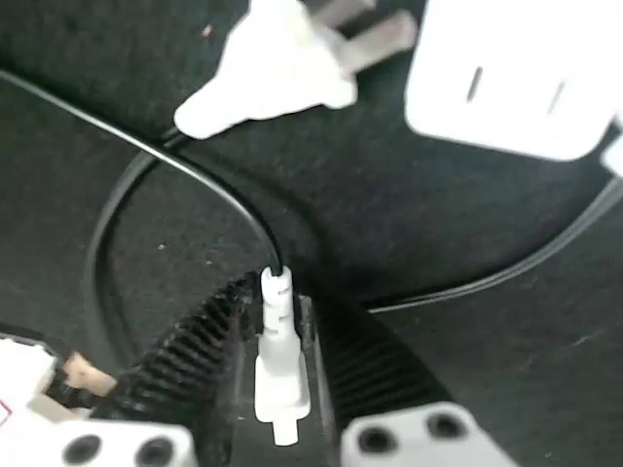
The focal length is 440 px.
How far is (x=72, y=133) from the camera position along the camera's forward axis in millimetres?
118

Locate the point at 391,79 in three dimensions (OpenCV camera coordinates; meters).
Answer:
(0.018, -0.031, 0.092)

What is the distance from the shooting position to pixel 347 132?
0.332ft

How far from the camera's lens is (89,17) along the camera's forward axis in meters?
0.100

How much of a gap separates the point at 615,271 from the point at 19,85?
0.505 feet

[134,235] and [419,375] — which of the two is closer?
[419,375]

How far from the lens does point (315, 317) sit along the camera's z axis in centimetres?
11.5

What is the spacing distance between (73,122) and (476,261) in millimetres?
110

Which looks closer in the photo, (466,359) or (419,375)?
(419,375)

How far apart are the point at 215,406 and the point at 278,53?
0.073 meters

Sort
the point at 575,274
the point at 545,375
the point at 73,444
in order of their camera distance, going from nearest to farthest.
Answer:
the point at 73,444
the point at 575,274
the point at 545,375

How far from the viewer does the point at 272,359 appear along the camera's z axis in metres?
0.128

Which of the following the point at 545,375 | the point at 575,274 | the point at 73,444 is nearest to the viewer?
the point at 73,444

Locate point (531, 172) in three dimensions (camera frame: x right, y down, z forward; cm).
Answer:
(4.9, -1.2, 9.6)

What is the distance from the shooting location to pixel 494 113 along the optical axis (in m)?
0.090

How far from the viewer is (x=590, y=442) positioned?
5.61 inches

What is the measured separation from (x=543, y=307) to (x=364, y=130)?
66 millimetres

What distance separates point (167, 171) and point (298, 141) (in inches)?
1.49

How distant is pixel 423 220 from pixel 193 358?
0.063 meters

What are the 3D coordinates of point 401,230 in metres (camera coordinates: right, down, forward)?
(0.024, 0.001, 0.112)

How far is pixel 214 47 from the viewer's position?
3.85 inches

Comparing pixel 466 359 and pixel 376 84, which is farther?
pixel 466 359

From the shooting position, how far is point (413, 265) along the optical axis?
118 mm
